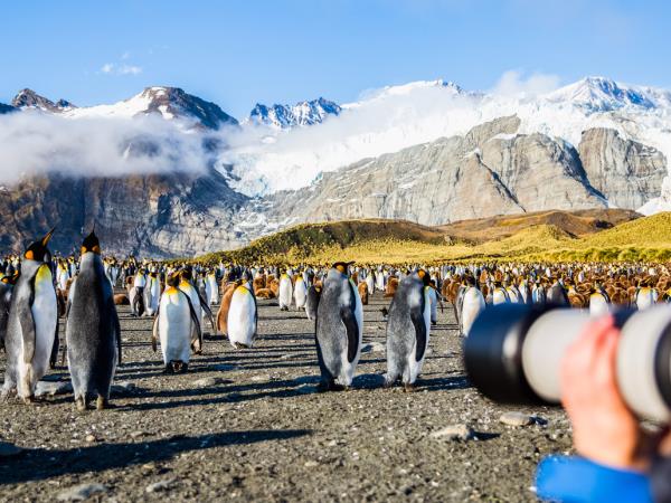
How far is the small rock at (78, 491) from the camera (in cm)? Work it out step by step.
Endpoints: (57, 499), (105, 486)
Physical size: about 28.5 cm
Size in pixels = sqrt((105 - 57)^2 + (499 - 486)^2) = 50 px
Focal length: about 640 px
Depth = focal length * physical size / size in pixels = 640 * 28.5 / 50 = 364.8 cm
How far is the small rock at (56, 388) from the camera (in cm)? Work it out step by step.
Endpoints: (36, 389), (72, 389)
Physical size: about 37.4 cm
Size in pixels = 72 - 36 = 36 px
Depth = focal length * physical size / size in pixels = 640 * 37.4 / 36 = 664.9 cm
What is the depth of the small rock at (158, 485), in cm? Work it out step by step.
Endpoints: (145, 490), (175, 482)
Physical size: about 17.8 cm
Size in pixels = sqrt((175 - 145)^2 + (490 - 482)^2) = 31 px
Depth = focal length * physical size / size in pixels = 640 * 17.8 / 31 = 367.5 cm
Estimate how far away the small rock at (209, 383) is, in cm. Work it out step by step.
Endpoints: (192, 383), (223, 380)
Physical size: about 35.2 cm
Size in pixels = sqrt((223 - 192)^2 + (383 - 380)^2) = 31 px
Depth = focal length * physical size / size in pixels = 640 * 35.2 / 31 = 726.7 cm
